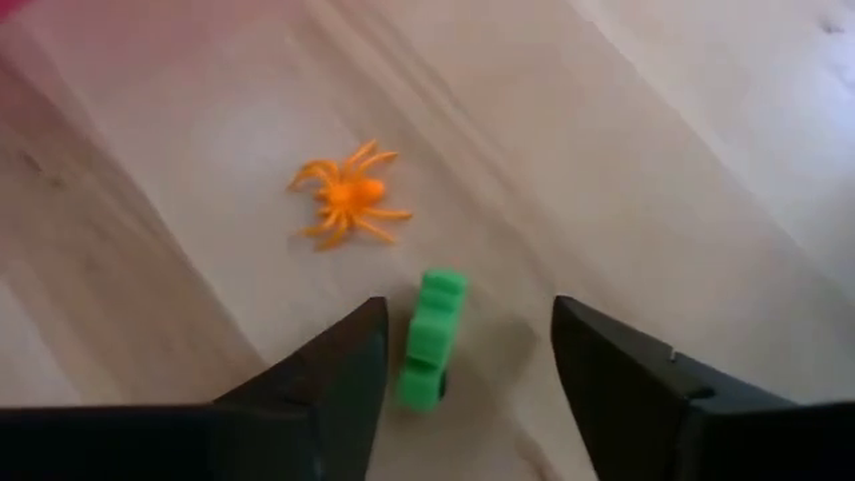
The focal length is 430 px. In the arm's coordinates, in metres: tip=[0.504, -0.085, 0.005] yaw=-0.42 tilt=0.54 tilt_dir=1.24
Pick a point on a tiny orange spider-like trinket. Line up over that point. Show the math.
Tiny orange spider-like trinket: pixel (349, 193)
Spot straight below the gripper: (477, 314)
Gap right in the picture: about -0.035 m
Gap up in the picture: about 0.032 m
Picture right, in the arm's axes = (cos(yaw), sin(yaw)) = (cos(-0.42), sin(-0.42)) = (0.913, -0.408)
Picture up, in the arm's axes = (-sin(yaw), cos(yaw)) = (0.408, 0.913)
Move = gap right * picture right + gap up * picture up = -0.035 * (0.913, -0.408) + 0.032 * (0.408, 0.913) = (-0.019, 0.043) m
Goal = tip + move = (0.504, -0.085) + (-0.019, 0.043) = (0.485, -0.042) m
Distance to move = sqrt((-0.019)^2 + 0.043^2) = 0.047 m
Lined up before moving (within 0.02 m)? 0.047 >= 0.02, so no
